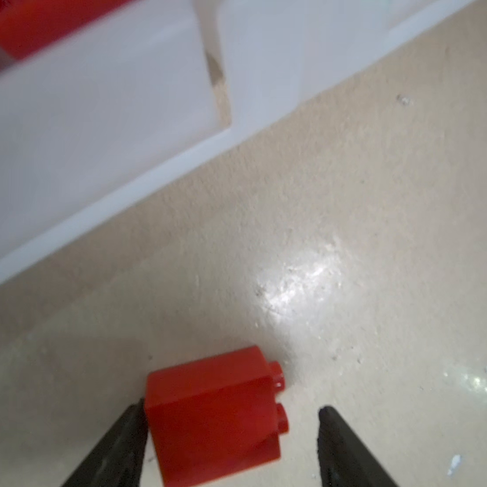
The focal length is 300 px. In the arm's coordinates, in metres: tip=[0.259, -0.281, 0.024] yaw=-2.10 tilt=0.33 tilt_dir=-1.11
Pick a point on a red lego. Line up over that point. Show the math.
Red lego: at (217, 420)
Spot straight below the gripper: (230, 426)
Error right in the image ≈ -0.005 m
Error up in the image ≈ 0.004 m
Image right, in the arm's axes = (cos(yaw), sin(yaw)) = (cos(-2.10), sin(-2.10)) = (-0.505, -0.863)
Image up, in the arm's axes = (-sin(yaw), cos(yaw)) = (0.863, -0.505)
Move = error right × image right + error up × image up = -0.005 × (-0.505, -0.863) + 0.004 × (0.863, -0.505) = (0.006, 0.002) m
Goal = tip + move = (0.259, -0.281) + (0.006, 0.002) = (0.265, -0.279) m
Length of the move = √(0.006² + 0.002²) = 0.006 m
Already lined up (within 0.02 m)? 0.006 < 0.02, so yes
